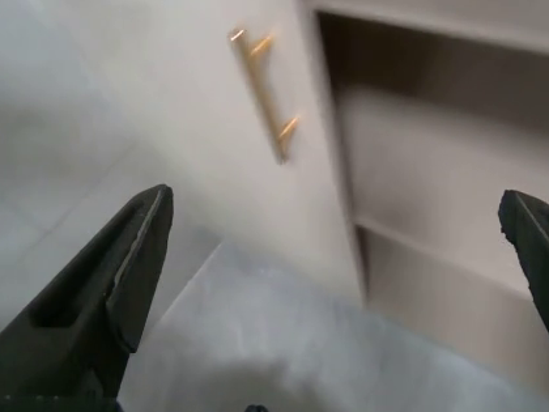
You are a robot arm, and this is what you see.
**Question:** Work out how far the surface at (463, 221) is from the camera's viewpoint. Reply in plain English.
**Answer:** Maybe 0.507 meters.

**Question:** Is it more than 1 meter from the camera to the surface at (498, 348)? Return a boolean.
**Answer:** False

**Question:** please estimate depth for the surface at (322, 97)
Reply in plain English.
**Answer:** It's about 0.344 meters away.

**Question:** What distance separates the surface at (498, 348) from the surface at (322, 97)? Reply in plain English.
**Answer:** I get 0.544 meters.

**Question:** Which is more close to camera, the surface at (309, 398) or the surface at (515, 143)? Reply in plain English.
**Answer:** The surface at (515, 143), I think.

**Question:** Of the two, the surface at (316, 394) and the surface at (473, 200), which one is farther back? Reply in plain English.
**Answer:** The surface at (316, 394) is further away.

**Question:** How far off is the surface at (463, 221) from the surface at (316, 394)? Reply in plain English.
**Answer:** roughly 0.482 meters

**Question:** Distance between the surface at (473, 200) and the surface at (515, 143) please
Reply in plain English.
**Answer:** The distance is about 0.112 meters.

